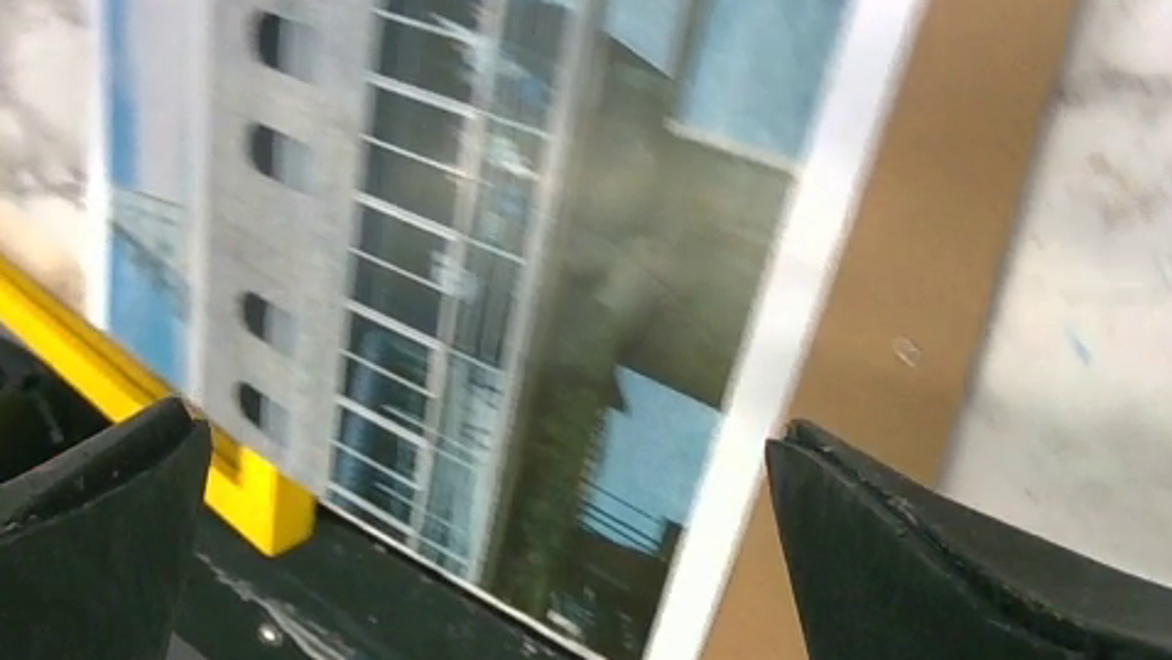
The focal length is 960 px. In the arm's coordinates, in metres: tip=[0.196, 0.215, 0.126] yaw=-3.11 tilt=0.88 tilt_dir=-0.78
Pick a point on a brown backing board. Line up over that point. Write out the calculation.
Brown backing board: at (915, 283)
Where the gripper would land: (792, 297)
Error right in the image ≈ 0.028 m
Error up in the image ≈ 0.007 m
Image right, in the arm's axes = (cos(yaw), sin(yaw)) = (cos(-3.11), sin(-3.11)) = (-1.000, -0.032)
Image up, in the arm's axes = (-sin(yaw), cos(yaw)) = (0.032, -1.000)
Move = error right × image right + error up × image up = 0.028 × (-1.000, -0.032) + 0.007 × (0.032, -1.000) = (-0.028, -0.008) m
Goal = tip + move = (0.196, 0.215) + (-0.028, -0.008) = (0.168, 0.207) m
Length of the move = √((-0.028)² + (-0.008)²) = 0.029 m
Lined up to begin with (within 0.02 m)? 0.029 ≥ 0.02, so no
